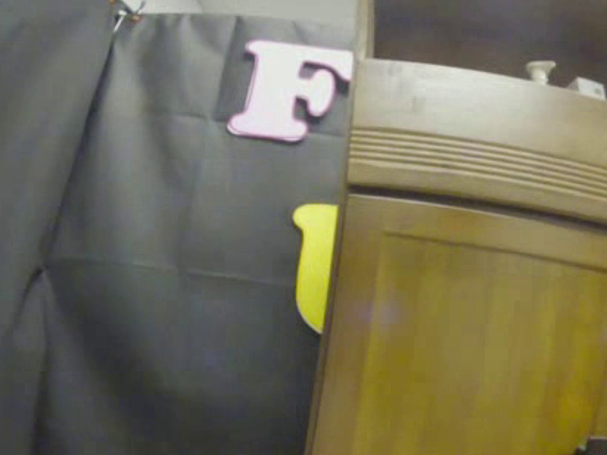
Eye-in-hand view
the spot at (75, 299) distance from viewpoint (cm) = 77.7
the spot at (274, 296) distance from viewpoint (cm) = 80.1
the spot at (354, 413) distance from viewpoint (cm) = 29.8
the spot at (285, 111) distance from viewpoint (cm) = 91.8
